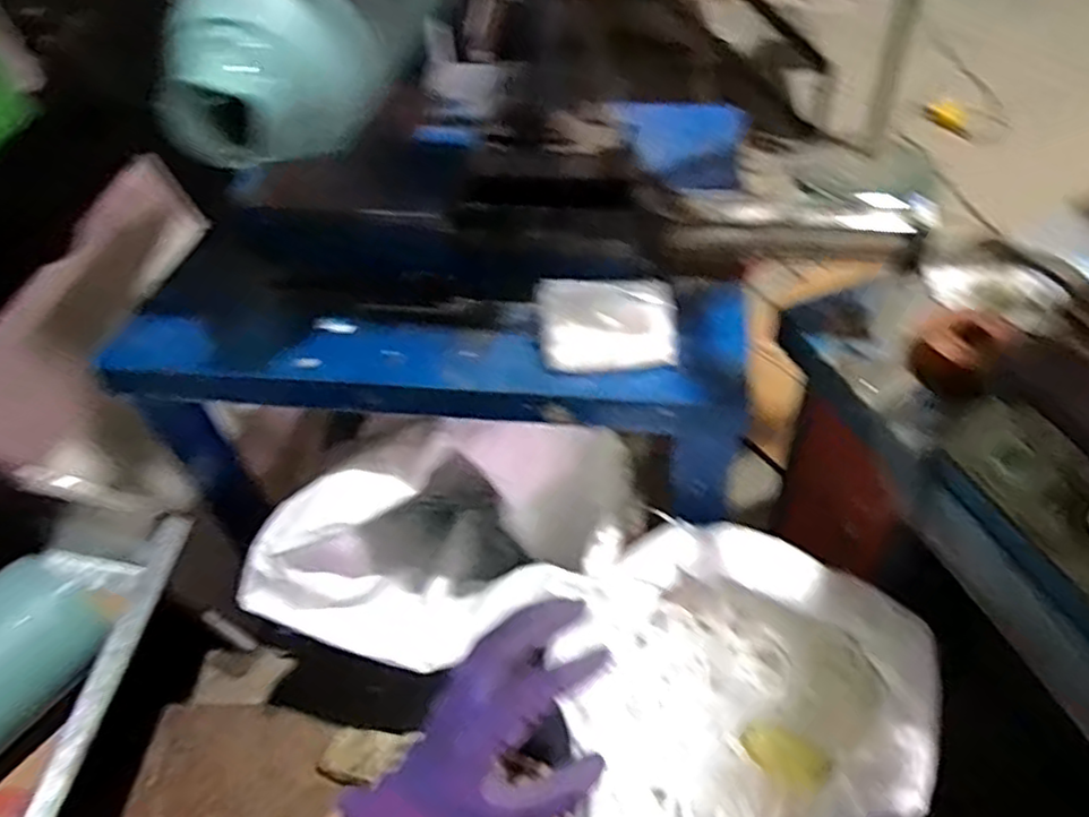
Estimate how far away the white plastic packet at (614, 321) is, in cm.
74.5
